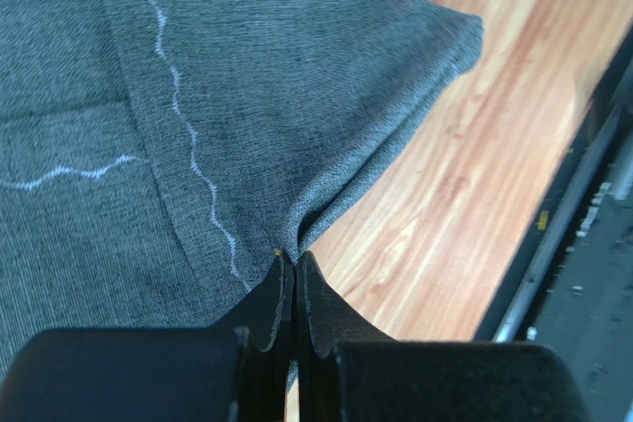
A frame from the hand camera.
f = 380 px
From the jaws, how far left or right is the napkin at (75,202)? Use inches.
Left 3 in
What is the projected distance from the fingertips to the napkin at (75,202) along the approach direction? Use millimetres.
17 mm
